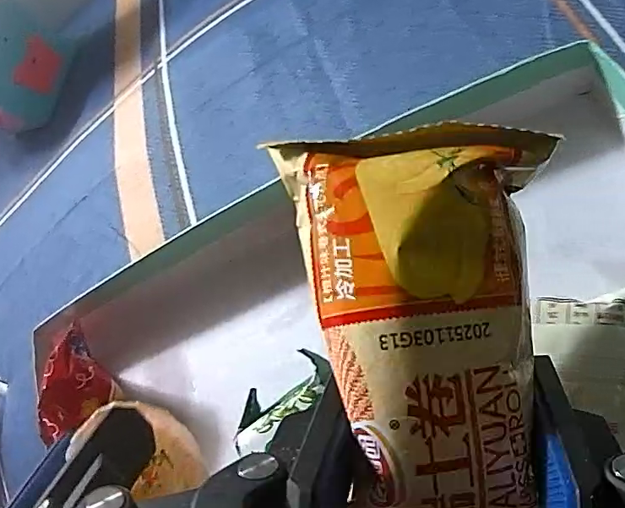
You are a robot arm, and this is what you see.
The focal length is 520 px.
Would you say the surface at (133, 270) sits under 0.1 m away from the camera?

no

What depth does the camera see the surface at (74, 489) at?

0.116 m

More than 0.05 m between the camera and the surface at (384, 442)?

yes

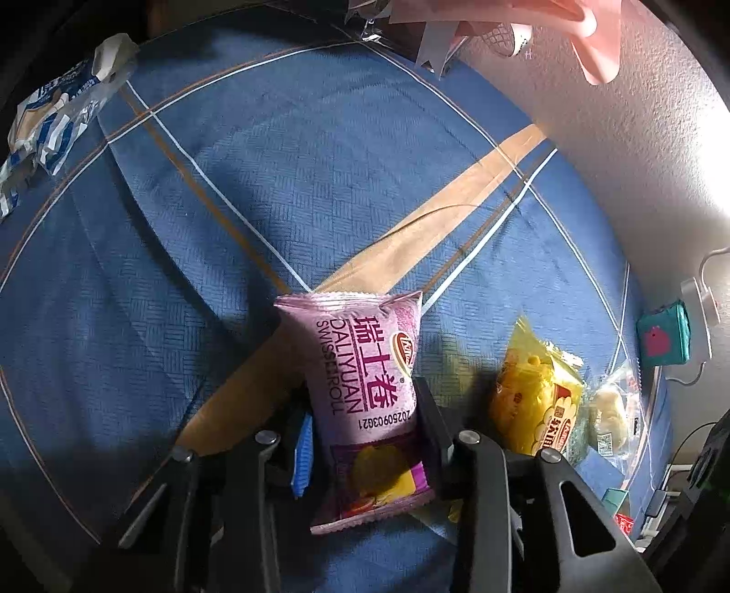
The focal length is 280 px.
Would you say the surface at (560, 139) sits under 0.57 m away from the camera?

yes

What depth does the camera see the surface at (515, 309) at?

0.172 m

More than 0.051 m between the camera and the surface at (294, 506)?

yes

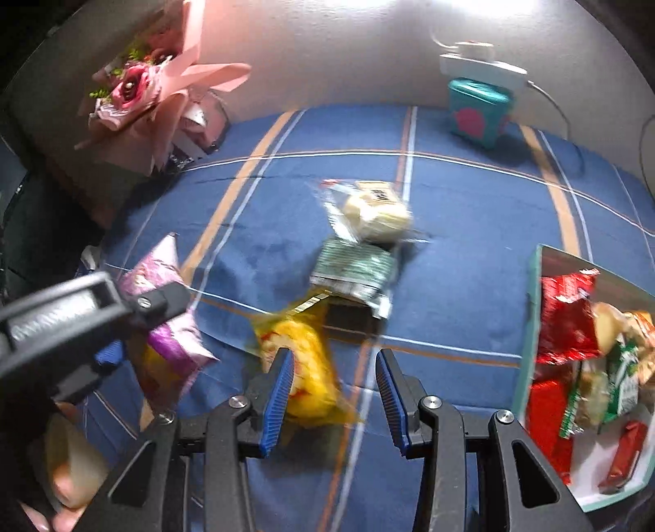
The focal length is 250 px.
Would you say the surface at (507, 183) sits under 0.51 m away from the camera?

yes

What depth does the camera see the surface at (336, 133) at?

0.327 m

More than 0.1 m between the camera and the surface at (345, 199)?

yes

